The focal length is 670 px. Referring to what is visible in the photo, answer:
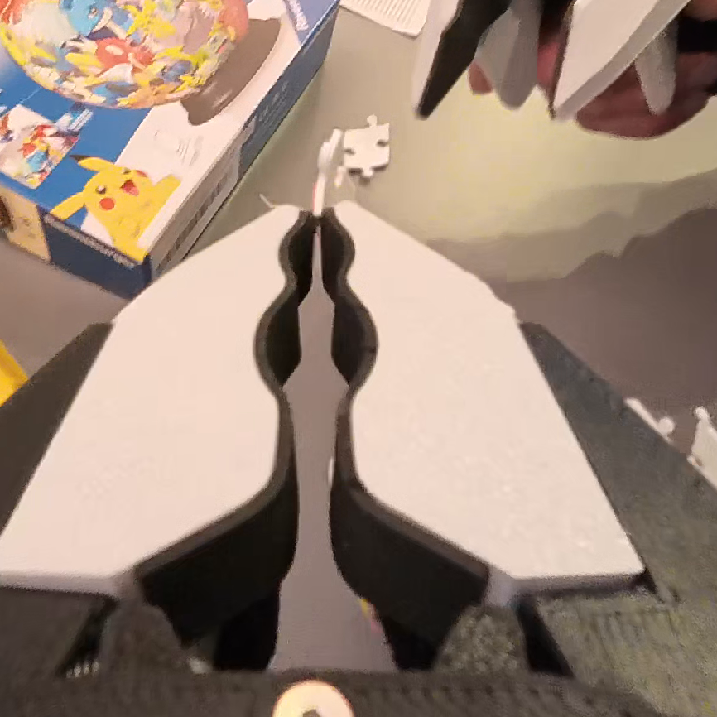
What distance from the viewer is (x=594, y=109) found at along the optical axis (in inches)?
10.10

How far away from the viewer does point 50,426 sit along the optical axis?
0.08m

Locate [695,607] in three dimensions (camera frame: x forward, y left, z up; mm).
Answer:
(66, -30, -22)

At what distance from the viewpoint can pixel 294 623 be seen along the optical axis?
275mm

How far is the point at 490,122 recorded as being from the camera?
38.7 centimetres

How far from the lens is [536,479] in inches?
2.99

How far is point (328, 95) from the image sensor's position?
0.37 meters

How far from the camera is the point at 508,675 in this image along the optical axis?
0.188 ft

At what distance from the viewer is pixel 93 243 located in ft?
0.87

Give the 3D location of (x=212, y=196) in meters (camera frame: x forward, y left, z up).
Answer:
(0.304, 0.070, 0.079)

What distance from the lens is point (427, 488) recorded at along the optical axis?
74mm

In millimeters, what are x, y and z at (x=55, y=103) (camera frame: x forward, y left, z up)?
(274, 135, 114)
